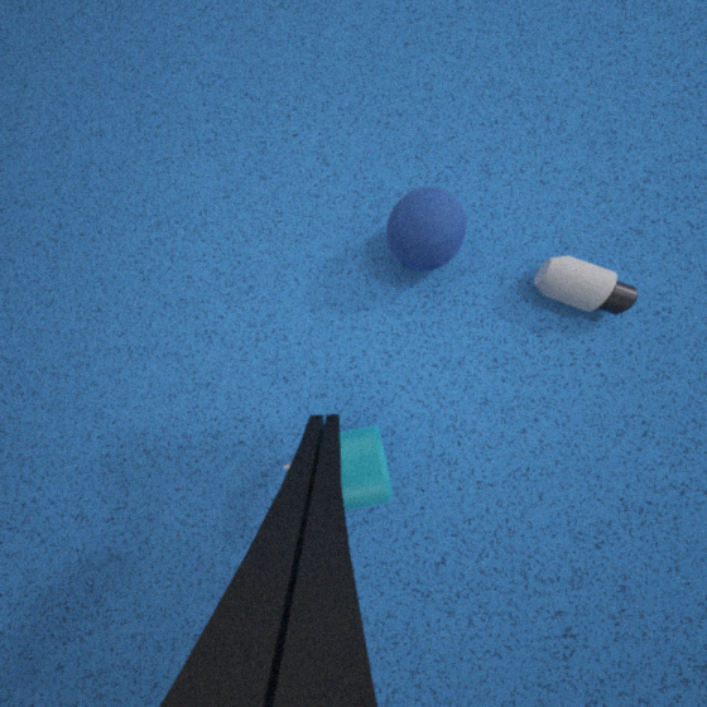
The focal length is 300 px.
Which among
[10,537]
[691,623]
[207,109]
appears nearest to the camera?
[691,623]

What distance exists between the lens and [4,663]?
155 millimetres

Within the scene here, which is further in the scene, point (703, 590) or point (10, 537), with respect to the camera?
point (10, 537)

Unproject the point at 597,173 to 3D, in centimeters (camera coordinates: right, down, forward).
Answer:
(14.0, -10.3, 17.1)

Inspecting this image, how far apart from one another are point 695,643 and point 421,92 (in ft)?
1.046

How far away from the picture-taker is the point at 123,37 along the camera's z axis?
0.219 meters

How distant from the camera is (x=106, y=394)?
6.85 inches

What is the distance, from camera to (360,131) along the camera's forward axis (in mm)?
189

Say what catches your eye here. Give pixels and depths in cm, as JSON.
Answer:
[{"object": "plug", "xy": [362, 469], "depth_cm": 12.1}, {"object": "ball", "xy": [426, 229], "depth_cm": 13.4}]

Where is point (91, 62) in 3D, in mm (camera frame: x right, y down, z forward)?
(-191, -212, 217)

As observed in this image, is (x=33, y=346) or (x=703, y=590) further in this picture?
(x=33, y=346)

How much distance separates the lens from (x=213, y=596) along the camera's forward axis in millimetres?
151

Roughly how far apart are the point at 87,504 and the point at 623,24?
0.427 m

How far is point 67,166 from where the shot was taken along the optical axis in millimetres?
204

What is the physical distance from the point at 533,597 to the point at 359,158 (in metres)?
0.254

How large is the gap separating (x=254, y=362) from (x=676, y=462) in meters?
0.219

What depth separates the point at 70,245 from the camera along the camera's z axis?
19.3 cm

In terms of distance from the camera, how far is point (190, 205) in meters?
0.190
